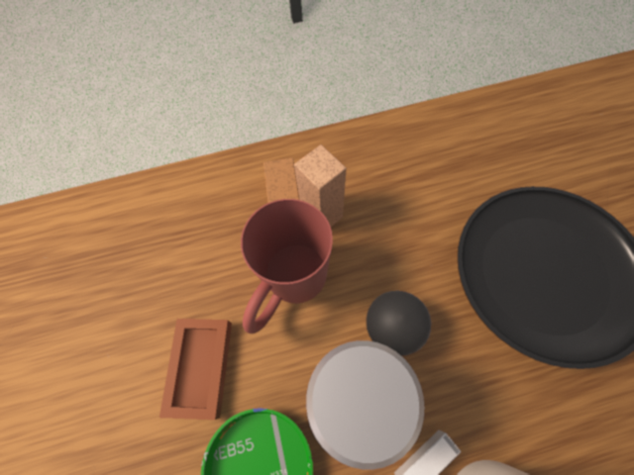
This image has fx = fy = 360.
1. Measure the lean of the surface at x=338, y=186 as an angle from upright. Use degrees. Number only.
0
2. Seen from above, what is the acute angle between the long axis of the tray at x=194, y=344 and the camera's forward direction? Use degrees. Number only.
6
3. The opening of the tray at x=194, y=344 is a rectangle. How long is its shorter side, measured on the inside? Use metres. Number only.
0.03
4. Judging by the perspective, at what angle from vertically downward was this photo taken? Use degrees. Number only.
22
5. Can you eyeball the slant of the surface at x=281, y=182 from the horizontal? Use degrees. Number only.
0
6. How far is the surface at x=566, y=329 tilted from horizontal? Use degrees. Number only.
0
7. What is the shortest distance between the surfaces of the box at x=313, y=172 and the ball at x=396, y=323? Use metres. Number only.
0.09
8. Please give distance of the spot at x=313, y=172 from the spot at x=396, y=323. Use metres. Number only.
0.14
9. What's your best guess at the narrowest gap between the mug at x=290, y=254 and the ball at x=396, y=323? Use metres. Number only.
0.05
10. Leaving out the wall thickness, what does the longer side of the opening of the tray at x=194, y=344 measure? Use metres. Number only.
0.07
